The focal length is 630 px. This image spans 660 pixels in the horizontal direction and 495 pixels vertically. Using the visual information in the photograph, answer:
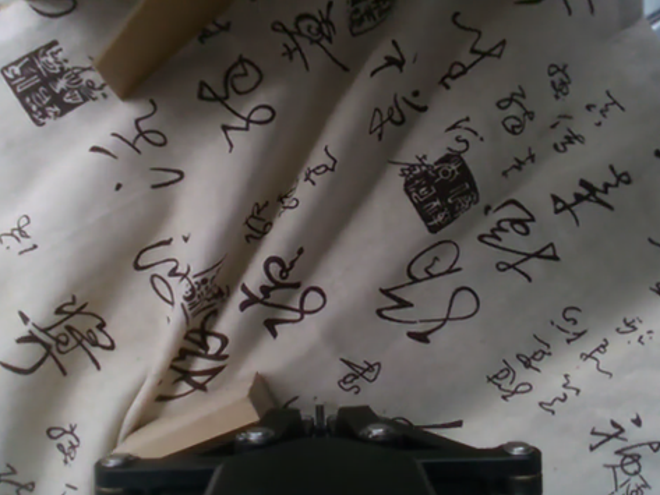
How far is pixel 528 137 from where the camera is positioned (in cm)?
32.7

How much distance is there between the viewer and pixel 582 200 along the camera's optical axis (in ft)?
1.083

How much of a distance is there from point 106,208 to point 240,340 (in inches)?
3.41

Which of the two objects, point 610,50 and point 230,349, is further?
point 610,50

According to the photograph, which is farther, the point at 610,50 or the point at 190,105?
the point at 610,50

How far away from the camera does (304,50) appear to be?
0.307m

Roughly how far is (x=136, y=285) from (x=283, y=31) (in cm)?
14.0

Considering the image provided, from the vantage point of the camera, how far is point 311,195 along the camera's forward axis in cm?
30.5

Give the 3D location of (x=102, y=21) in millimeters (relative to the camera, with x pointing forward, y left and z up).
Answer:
(294, 106, 105)

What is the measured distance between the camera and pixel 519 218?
324mm

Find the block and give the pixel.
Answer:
(218,414)

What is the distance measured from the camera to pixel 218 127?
0.298 m

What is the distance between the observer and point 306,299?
302mm

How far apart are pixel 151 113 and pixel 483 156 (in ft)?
0.541

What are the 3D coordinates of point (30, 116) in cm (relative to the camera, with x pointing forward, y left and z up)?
(28.8, 13.7, 6.0)

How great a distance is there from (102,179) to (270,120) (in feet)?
0.269

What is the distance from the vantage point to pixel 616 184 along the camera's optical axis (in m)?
0.334

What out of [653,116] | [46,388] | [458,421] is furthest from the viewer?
[653,116]
